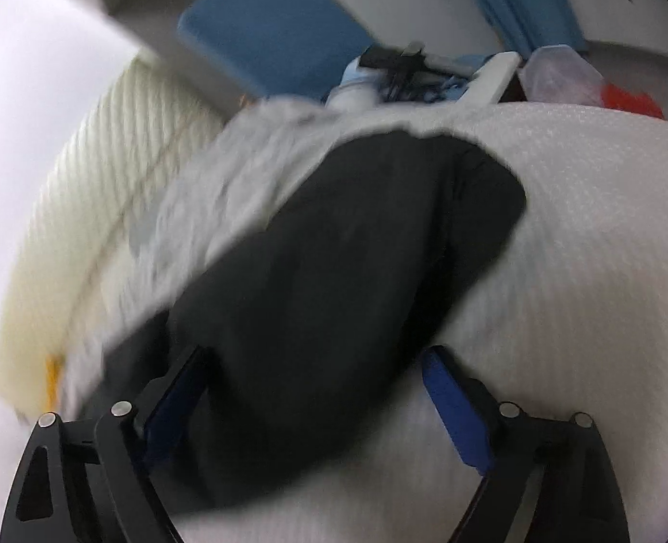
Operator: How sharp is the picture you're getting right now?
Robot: It is rather soft and blurry, especially on the dark fabric and toward the left.
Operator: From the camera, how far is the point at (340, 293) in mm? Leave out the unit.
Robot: 118
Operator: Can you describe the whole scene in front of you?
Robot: A dark piece of fabric lies bunched up on a pale, textured surface, with my two gripper fingers reaching in from the bottom corners. Behind it are a crumpled grey cloth, a cream ribbed surface on the left and some blurry clutter near a blue object at the top.
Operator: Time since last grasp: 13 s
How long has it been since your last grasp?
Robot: It has been 13 seconds since my last grasp.
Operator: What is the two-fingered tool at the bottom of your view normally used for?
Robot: It is a gripper, used for grasping and picking things up.
